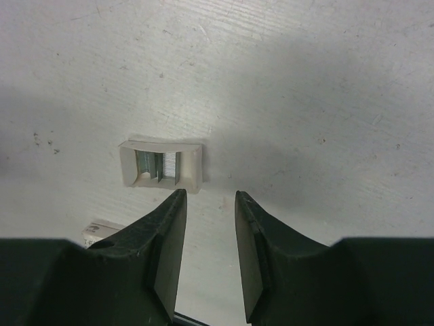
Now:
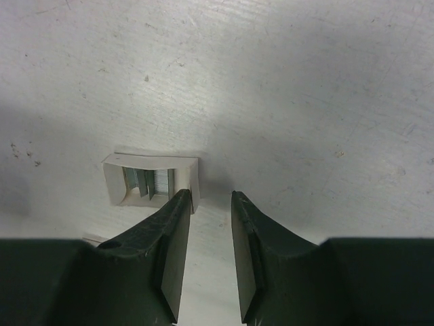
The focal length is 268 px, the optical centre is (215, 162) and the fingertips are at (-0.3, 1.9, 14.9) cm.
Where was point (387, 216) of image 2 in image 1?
[363, 196]
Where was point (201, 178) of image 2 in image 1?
[204, 162]
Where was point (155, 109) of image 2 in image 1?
[167, 101]
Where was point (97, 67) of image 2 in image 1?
[119, 65]
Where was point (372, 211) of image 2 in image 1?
[350, 192]
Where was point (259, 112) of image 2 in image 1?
[255, 104]
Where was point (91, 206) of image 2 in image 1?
[102, 192]
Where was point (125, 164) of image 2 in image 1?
[138, 148]
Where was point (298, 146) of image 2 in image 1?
[287, 134]
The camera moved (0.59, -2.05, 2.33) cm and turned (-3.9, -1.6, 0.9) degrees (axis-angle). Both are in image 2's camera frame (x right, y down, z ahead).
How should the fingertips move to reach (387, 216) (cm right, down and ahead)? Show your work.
In image 1: (363, 196)
Lens distortion: small
With the camera's turn undone = (363, 196) rotated by (3.9, 1.6, -0.9) degrees = (372, 176)
Disparity in y = 176 - 216 = -40 px
Pixels from centre = 176 - 162 = 14 px
Depth = (focal length · move down - pixels from centre · move ahead) / disparity = (268 · (-2.05) - 14 · 2.33) / (-40) = (-549.4 - 32.62) / (-40) = -582.02 / (-40) = 14.6 cm
Right of the camera = (x - centre x) · depth / focal length = (387 - 215) · 14.6 / 268 = 9.4 cm
Down from the camera = (y - centre y) · depth / focal length = (216 - 162) · 14.6 / 268 = 2.9 cm
Offset = (right, down, depth) - fingertips = (9.4, 2.9, 14.6) - (-0.3, 1.9, 14.9) = (9.7, 1.0, -0.3) cm
Between the fingers? no
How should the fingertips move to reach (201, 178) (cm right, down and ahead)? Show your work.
In image 1: (204, 162)
Lens distortion: small
With the camera's turn undone = (204, 162) rotated by (3.9, 1.6, -0.9) degrees = (211, 144)
Disparity in y = 144 - 178 = -34 px
Pixels from centre = 144 - 162 = -18 px
Depth = (focal length · move down - pixels from centre · move ahead) / disparity = (268 · (-2.05) - (-18) · 2.33) / (-34) = (-549.4 - (-41.94)) / (-34) = -507.46 / (-34) = 14.9 cm
Right of the camera = (x - centre x) · depth / focal length = (201 - 215) · 14.9 / 268 = -0.8 cm
Down from the camera = (y - centre y) · depth / focal length = (178 - 162) · 14.9 / 268 = 0.9 cm
Offset = (right, down, depth) - fingertips = (-0.8, 0.9, 14.9) - (-0.3, 1.9, 14.9) = (-0.5, -1.0, 0.0) cm
Between the fingers? maybe
